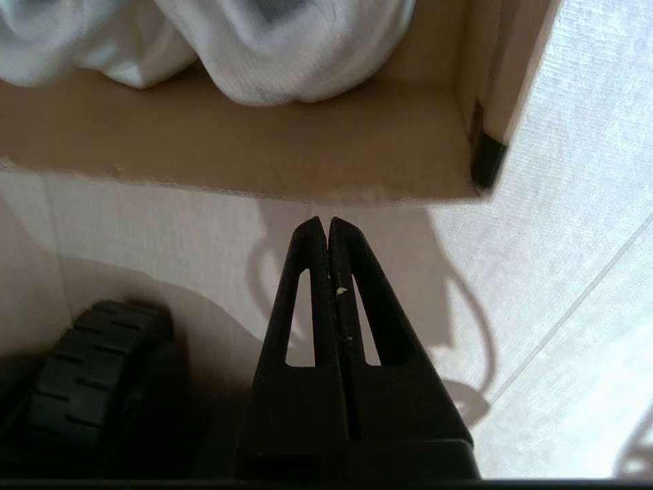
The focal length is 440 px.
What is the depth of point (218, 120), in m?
0.182
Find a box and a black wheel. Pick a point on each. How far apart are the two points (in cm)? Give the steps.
Box: pixel (401, 141), depth ≈ 16.4 cm
Black wheel: pixel (93, 369), depth ≈ 30.4 cm
Offset across the image ≈ 21.7 cm
Depth offset = 30.4 − 16.4 = 14.0 cm
Straight-line distance = √(offset across the image² + depth offset²) = √(21.7² + 14.0²) = 25.8 cm
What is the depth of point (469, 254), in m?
0.300
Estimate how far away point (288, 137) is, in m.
0.168
